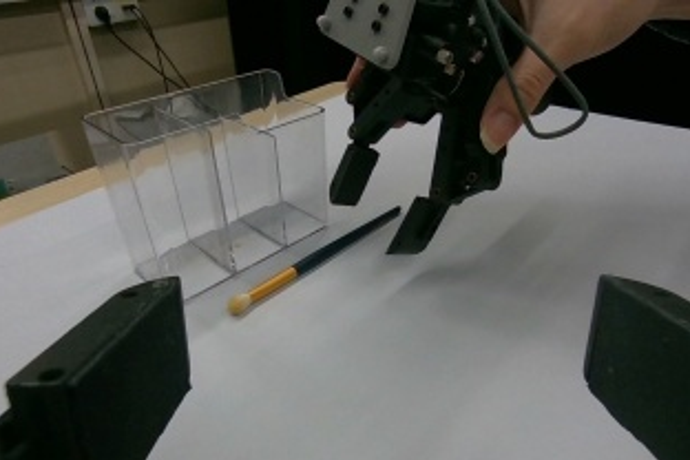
The organizer lies at roughly 25.1cm from the camera.
The true width of the organizer is 13.3cm.
In camera coordinates, the pencil has a depth of 32.0cm.
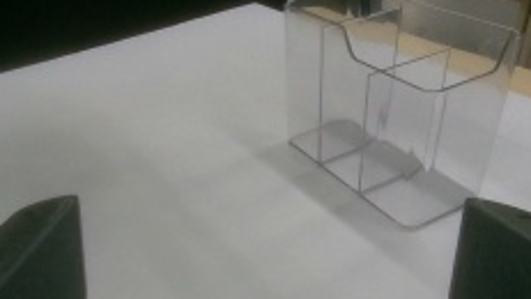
The organizer lies at roughly 24.6cm from the camera.
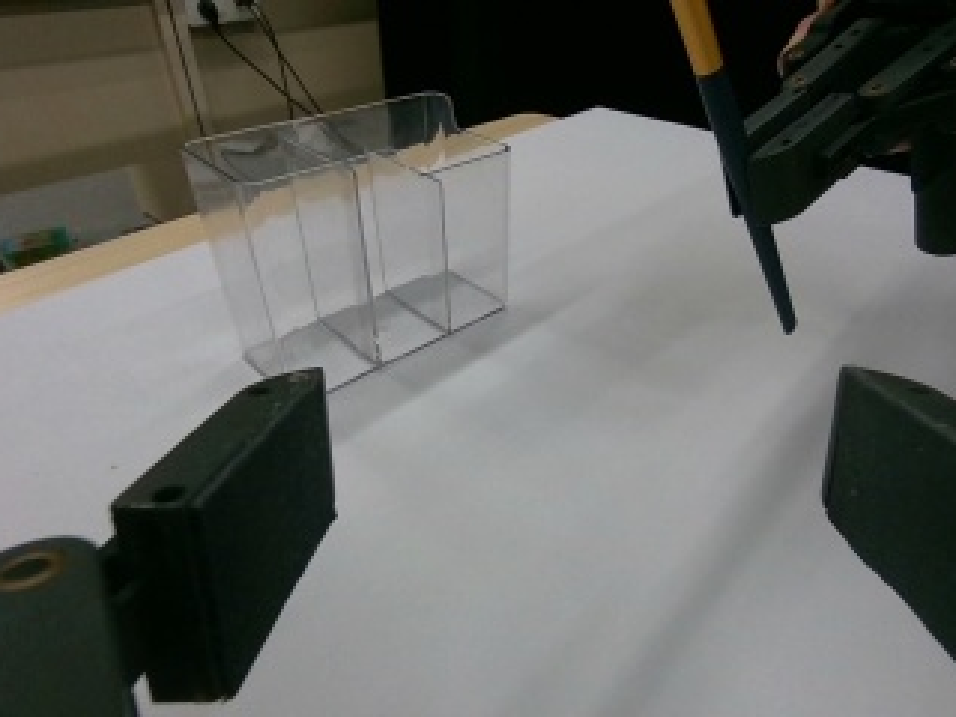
The organizer lies at roughly 25.1cm from the camera.
